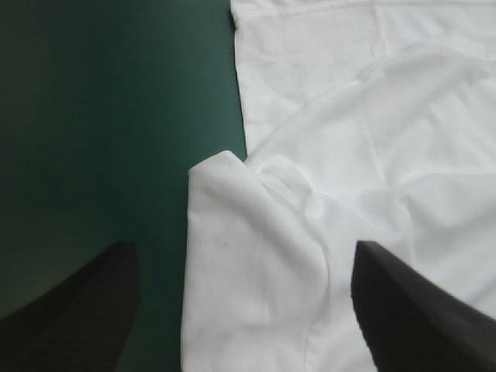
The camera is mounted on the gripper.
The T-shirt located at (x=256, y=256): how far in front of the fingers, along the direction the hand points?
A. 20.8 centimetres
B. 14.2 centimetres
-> B
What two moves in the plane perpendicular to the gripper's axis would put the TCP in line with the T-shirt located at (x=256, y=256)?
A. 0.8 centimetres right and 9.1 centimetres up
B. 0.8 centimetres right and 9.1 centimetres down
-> B
